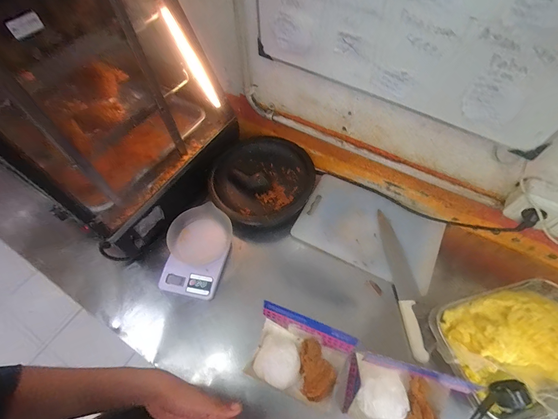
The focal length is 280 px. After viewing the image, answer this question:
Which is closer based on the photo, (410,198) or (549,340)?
(549,340)

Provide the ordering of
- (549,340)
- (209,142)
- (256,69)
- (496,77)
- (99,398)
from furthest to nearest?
(209,142) → (256,69) → (549,340) → (496,77) → (99,398)

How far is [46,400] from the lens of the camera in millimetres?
375

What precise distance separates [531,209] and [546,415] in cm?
35.7

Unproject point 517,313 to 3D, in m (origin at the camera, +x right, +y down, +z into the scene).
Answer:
(0.471, 0.205, 0.560)

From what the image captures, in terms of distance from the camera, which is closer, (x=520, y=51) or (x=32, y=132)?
(x=520, y=51)

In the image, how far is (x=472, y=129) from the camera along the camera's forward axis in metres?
0.53

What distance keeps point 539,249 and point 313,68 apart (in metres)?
0.69

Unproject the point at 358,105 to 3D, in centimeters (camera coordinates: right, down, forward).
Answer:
(18.3, -23.9, 65.0)

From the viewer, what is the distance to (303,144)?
843 millimetres

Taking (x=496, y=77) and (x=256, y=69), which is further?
(x=256, y=69)

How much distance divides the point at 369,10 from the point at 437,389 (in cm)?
68.6

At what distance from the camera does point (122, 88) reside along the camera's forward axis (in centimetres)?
68.6

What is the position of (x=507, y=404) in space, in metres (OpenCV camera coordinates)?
(0.407, 0.348, 0.505)

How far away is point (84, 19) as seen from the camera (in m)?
0.40

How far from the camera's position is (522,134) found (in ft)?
1.58

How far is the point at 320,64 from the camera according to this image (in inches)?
24.12

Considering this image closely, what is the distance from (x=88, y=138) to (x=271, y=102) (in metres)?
0.46

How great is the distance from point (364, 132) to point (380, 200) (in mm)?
217

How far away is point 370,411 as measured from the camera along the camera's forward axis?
51.7 centimetres

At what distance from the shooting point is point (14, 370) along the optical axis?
1.266 ft

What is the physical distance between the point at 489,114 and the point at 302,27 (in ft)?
1.28

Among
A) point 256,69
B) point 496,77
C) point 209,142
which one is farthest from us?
point 209,142
